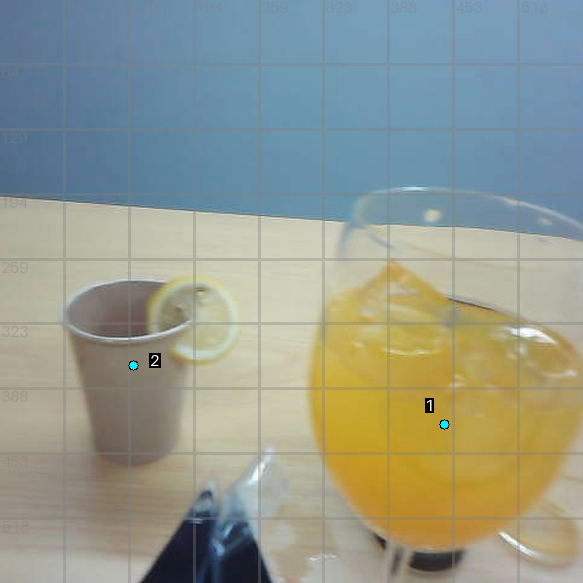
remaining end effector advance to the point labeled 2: 17.0 cm
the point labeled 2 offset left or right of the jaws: 6.5 cm left
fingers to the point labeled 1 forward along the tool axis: 4.0 cm
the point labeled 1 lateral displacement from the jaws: 5.2 cm right
